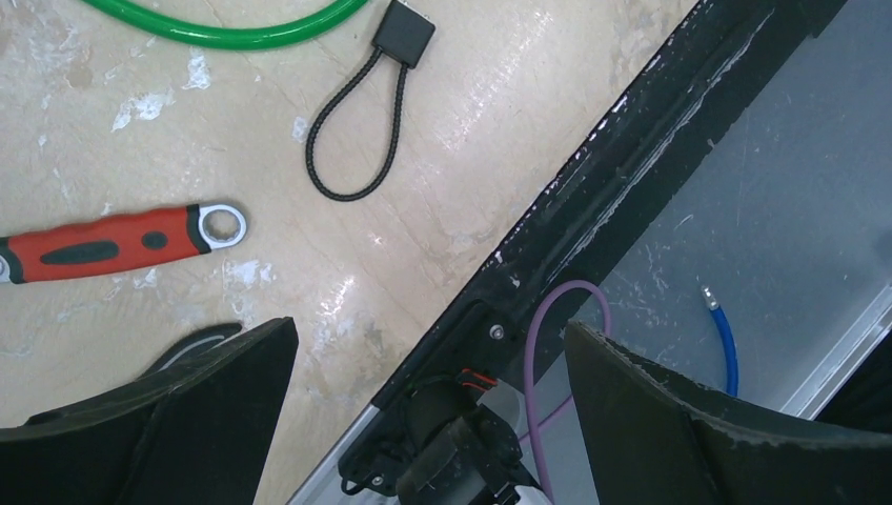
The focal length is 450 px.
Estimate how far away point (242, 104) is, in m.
0.29
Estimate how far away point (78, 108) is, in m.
0.27
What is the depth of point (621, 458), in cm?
10.0
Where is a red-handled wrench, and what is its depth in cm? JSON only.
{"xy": [125, 242], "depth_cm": 28.1}
